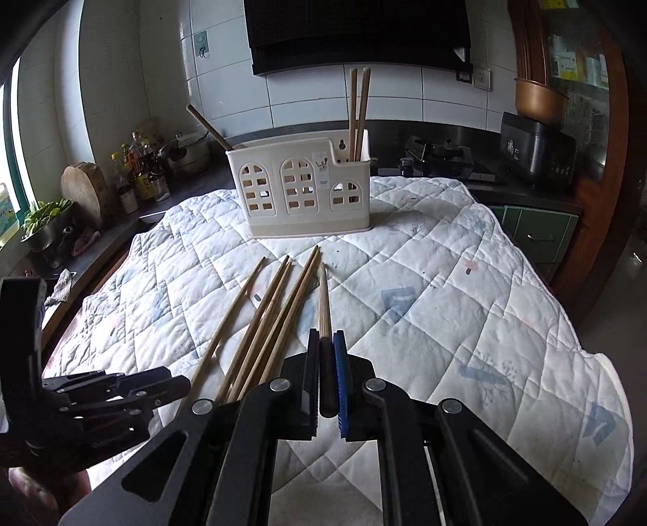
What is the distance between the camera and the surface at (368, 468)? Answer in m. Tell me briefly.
The range from the camera to the surface at (368, 468) is 0.133 m.
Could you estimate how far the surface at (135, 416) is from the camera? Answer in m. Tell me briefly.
The range from the camera to the surface at (135, 416) is 0.093 m.
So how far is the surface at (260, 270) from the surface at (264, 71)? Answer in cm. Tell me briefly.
The distance of the surface at (260, 270) from the surface at (264, 71) is about 92.4 cm.
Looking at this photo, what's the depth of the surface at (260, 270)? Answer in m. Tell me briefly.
The surface at (260, 270) has a depth from the camera of 0.316 m.
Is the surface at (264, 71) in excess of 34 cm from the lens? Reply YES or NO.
YES
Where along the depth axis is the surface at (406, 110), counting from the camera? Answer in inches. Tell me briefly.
The camera is separated from the surface at (406, 110) by 33.7 in.
